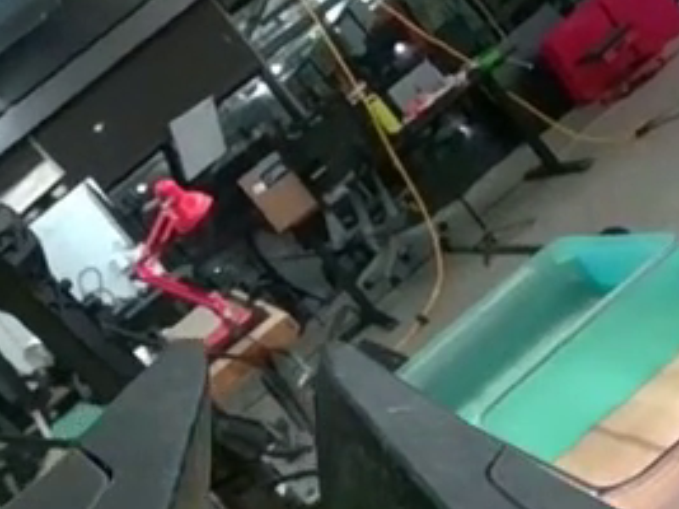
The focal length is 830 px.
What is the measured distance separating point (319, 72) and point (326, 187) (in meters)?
0.646

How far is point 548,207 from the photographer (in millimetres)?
4408

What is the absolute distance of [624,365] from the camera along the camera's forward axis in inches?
24.51

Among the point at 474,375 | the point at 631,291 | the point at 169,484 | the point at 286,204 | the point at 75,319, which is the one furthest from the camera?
the point at 286,204

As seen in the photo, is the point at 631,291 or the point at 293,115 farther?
the point at 293,115

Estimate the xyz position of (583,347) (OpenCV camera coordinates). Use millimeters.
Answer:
(166, 65, 612)

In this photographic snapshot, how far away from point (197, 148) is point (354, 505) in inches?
174.75

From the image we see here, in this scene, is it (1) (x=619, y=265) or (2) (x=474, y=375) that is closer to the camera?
(1) (x=619, y=265)

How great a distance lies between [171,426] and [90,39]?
4580mm

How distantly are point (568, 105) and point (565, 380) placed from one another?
473.8 centimetres

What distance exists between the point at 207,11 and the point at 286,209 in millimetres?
1177

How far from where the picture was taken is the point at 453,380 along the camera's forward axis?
0.784m

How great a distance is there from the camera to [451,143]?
15.754 feet

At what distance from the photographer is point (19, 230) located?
0.670 meters

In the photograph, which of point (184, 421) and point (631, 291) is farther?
point (631, 291)

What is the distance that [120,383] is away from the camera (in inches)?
27.74

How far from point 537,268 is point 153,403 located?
0.747 meters

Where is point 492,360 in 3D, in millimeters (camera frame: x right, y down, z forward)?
(134, 96, 789)

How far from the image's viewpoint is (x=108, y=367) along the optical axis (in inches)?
27.56

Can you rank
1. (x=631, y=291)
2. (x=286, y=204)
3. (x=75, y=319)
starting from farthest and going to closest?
(x=286, y=204) > (x=75, y=319) > (x=631, y=291)

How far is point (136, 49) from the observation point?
437.5 cm

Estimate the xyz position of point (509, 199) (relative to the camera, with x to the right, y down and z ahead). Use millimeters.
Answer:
(944, -313, 4967)

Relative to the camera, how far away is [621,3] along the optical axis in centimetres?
515.8
